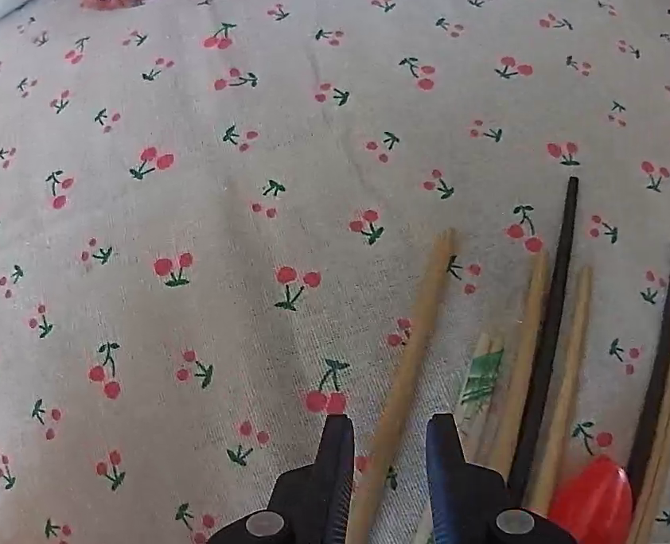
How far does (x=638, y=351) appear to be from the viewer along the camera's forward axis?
0.472 ft

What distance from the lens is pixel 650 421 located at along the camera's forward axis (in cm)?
13.3

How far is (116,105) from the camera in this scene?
7.23 inches

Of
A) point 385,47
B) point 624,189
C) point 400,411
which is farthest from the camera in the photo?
point 385,47

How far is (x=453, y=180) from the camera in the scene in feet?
0.552

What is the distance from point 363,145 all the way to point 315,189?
0.025 meters

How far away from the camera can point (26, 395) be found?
14.4 cm

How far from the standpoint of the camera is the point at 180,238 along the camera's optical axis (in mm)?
163

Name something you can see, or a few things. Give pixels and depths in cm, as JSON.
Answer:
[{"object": "cherry-print tablecloth", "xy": [248, 128], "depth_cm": 17.7}]

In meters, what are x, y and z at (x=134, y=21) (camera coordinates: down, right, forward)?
(-0.122, -0.100, 0.202)

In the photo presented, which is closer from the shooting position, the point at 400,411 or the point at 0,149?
the point at 400,411

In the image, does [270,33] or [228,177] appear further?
[270,33]

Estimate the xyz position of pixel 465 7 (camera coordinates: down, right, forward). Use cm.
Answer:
(-12.6, 5.7, 20.0)

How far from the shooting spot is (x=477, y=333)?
149 mm

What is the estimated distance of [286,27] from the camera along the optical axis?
196 mm

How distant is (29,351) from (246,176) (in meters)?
0.102

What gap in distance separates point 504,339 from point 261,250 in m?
0.084

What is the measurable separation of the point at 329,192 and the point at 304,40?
77 millimetres
